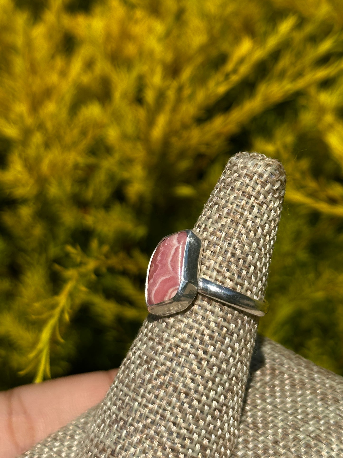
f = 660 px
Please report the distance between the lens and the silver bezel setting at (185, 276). 133 millimetres.
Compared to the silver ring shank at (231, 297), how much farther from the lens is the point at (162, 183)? 47 millimetres.
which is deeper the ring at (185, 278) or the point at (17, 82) The point at (17, 82).
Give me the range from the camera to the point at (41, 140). 170 millimetres.
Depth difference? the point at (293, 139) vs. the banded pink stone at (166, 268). 41 millimetres.
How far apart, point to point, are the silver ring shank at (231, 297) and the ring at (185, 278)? 10 millimetres.
